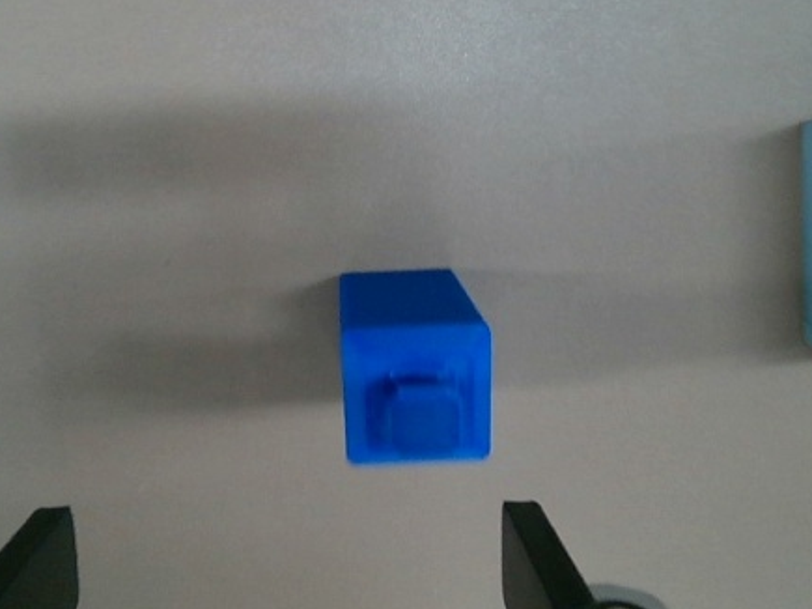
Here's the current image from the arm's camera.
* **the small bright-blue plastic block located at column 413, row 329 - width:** 45 mm
